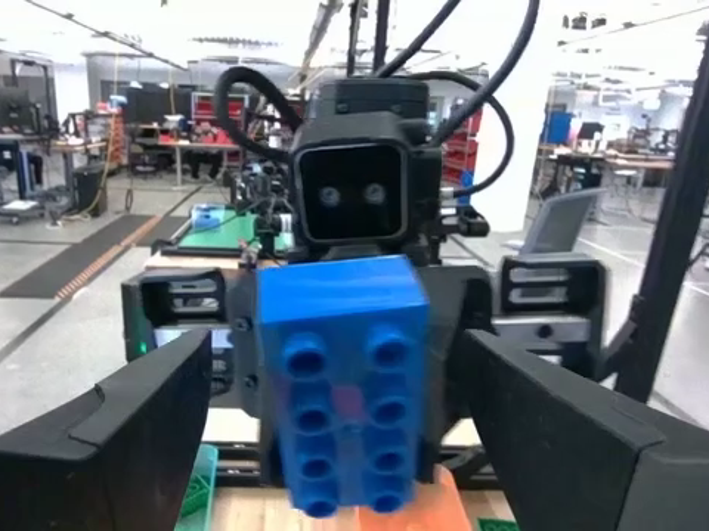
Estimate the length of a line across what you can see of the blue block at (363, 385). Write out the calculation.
Actual size ≈ 3.4 cm
Edge pixels: (272, 391), (426, 381)
Size in pixels = √((426 - 272)² + (391 - 381)²) = 154 px
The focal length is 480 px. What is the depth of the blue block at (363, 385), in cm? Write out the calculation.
Distance = focal length × actual size / size in pixels = 480 × 3.4 / 154 = 10.6 cm
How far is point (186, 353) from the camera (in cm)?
8.8
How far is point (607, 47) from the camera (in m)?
5.461
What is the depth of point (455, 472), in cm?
66.7
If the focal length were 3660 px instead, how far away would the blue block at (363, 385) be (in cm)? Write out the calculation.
Distance = focal length × actual size / size in pixels = 3660 × 3.4 / 154 = 80.8 cm
